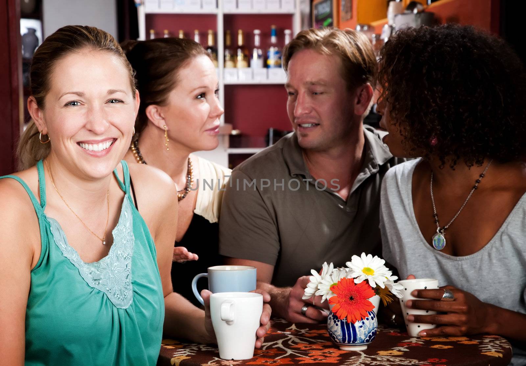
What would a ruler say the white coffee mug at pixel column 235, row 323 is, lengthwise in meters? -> 0.10
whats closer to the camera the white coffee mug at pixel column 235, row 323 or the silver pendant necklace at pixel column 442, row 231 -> white coffee mug
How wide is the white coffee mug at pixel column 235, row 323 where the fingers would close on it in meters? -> 0.07
